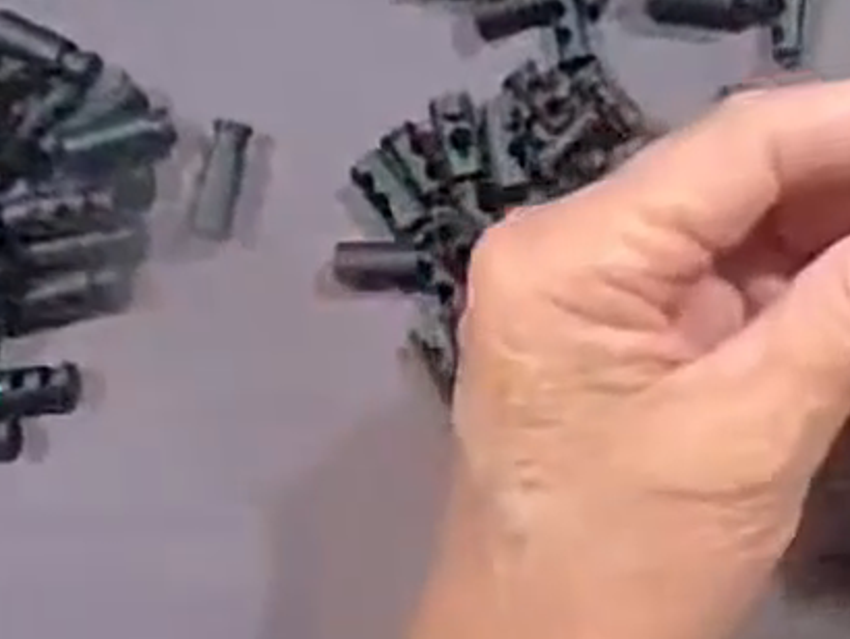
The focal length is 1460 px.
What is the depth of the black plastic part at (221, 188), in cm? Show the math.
Edges: (233, 120), (206, 241)
True size ≈ 2.6 cm
Size in pixels = √((233 − 206)² + (241 − 120)²) = 124 px
Depth = focal length × true size / size in pixels = 1460 × 2.6 / 124 = 30.6 cm
